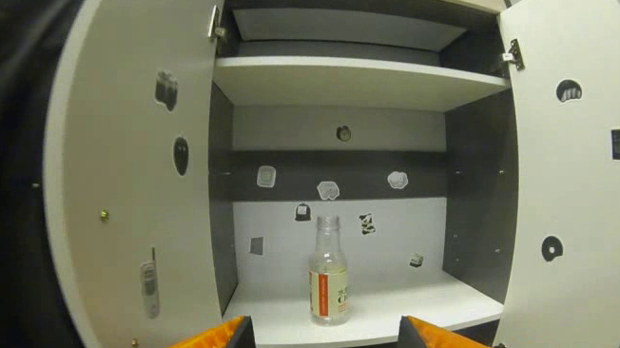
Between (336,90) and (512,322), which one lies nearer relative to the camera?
(512,322)

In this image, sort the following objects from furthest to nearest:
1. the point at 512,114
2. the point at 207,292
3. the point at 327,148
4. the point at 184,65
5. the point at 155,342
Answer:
the point at 327,148 → the point at 512,114 → the point at 207,292 → the point at 184,65 → the point at 155,342

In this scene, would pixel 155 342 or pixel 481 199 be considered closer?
pixel 155 342

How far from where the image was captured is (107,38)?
0.128m

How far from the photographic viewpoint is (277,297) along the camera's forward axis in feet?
1.745

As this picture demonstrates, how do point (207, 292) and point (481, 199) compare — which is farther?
point (481, 199)

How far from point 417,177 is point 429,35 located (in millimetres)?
360

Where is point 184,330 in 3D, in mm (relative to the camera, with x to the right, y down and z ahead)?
(-118, 160, 226)

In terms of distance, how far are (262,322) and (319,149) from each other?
0.392 m

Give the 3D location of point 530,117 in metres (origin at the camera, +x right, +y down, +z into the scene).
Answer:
(0.325, -0.101, 0.359)

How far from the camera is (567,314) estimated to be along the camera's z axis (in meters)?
0.239

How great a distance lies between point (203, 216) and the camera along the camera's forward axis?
13.59 inches

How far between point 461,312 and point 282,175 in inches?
17.73

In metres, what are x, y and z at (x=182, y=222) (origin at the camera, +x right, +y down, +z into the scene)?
(-0.122, 0.051, 0.267)

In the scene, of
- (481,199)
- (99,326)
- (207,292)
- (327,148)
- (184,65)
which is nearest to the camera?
(99,326)

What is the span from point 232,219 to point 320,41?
484mm

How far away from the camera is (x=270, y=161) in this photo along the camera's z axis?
0.617m

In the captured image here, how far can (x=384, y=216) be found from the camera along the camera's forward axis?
2.049 feet

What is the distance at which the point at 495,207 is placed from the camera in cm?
45.4

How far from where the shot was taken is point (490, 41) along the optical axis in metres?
0.441

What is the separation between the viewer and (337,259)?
16.55 inches

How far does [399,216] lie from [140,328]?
56.5 cm

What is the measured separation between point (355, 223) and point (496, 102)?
0.393m
